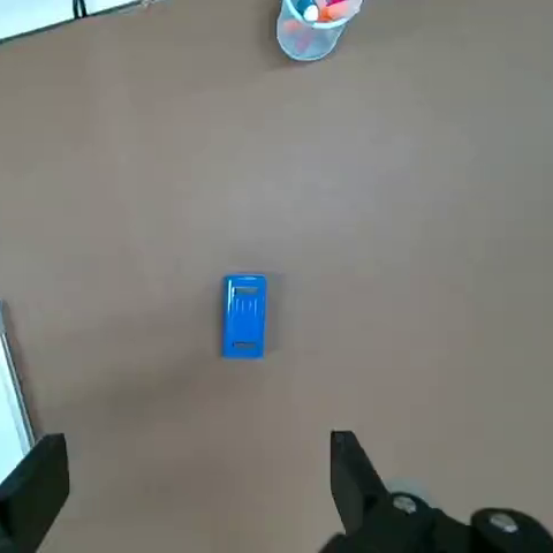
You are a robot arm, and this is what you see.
Operator: Advance the TCP 17 cm along its approach direction: would it remain short of the blue eraser near 244,290?
Options: No | Yes
Robot: Yes
Operator: Would the gripper have to move left or right to meet the blue eraser near 244,290?
Options: right | left
Robot: right
